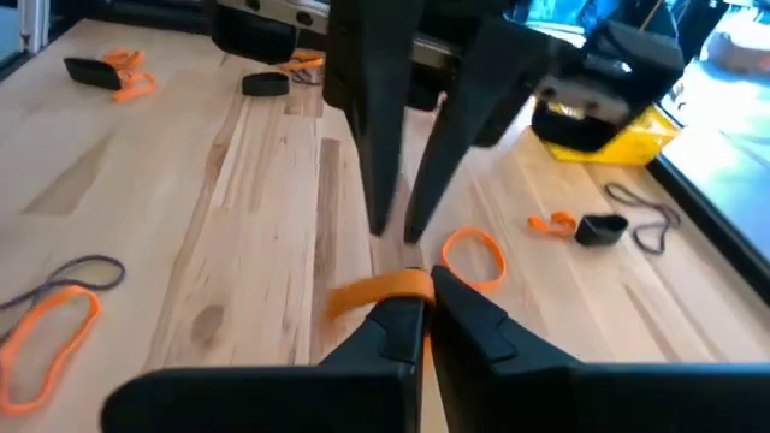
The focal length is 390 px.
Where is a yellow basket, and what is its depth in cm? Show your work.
Location: (634, 148)
Opposite edges: (574, 161), (676, 125)
Span in the image = √((676 − 574)² + (161 − 125)²) = 108 px
Real span ≈ 12.8 cm
Distance from the camera = focal length × real span / span in the image = 390 × 12.8 / 108 = 46.2 cm
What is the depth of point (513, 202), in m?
0.40
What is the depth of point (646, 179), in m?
0.47
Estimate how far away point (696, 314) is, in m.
0.33
